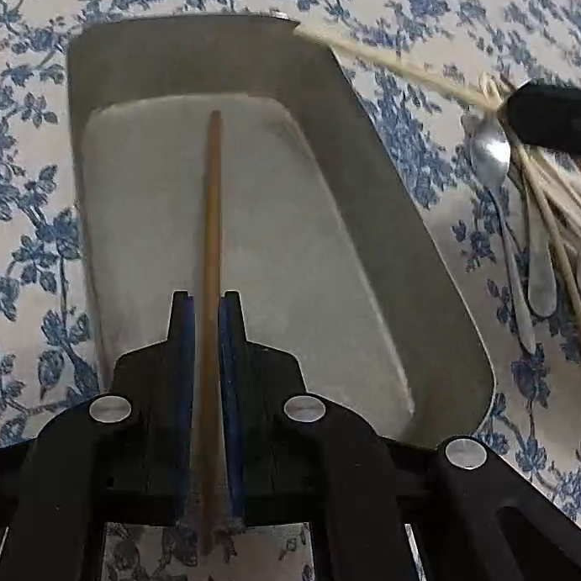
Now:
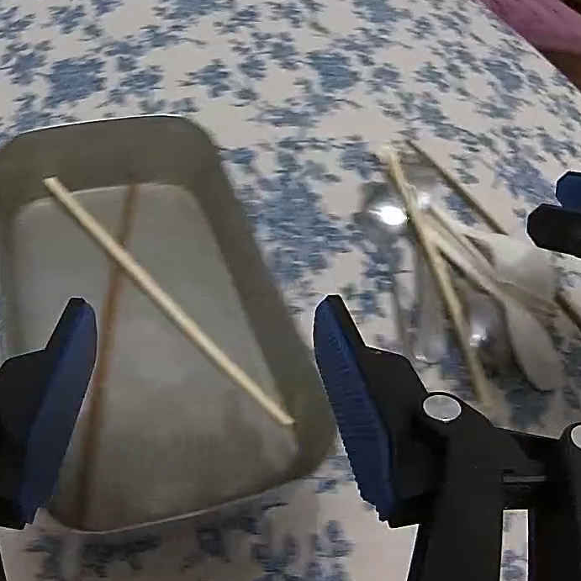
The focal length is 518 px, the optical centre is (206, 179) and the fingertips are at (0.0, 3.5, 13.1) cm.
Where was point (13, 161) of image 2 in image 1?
[84, 56]
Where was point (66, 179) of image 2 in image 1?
[145, 83]
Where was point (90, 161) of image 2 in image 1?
[174, 62]
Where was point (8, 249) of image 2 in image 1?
[78, 159]
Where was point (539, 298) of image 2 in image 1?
out of view
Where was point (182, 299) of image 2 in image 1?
[286, 231]
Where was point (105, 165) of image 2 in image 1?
[191, 68]
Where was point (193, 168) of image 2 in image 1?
[294, 78]
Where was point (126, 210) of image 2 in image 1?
[214, 123]
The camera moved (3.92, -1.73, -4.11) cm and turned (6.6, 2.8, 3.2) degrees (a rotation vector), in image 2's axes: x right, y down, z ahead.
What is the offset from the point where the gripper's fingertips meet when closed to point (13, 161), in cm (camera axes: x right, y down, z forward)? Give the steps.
Same point in image 1: (84, 56)
Lens distortion: too large to triangulate
Depth by eye ≈ 27.6 cm
Right of the camera ≈ -10.9 cm
Down from the camera ≈ -1.0 cm
From the fingertips = (right, down, depth) - fingertips = (-10.9, -1.0, 27.6) - (0.0, 3.5, 13.1) = (-10.9, -4.5, 14.5) cm
If I closed now, would that point be between the fingertips? no
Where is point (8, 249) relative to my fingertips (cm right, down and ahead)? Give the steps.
Same point in image 1: (78, 159)
Lens distortion: too large to triangulate
Depth by eye ≈ 26.2 cm
Right of the camera ≈ -10.6 cm
Down from the camera ≈ 3.7 cm
From the fingertips = (right, down, depth) - fingertips = (-10.6, 3.7, 26.2) - (0.0, 3.5, 13.1) = (-10.6, 0.2, 13.1) cm
If I closed now, would that point be between the fingertips? no
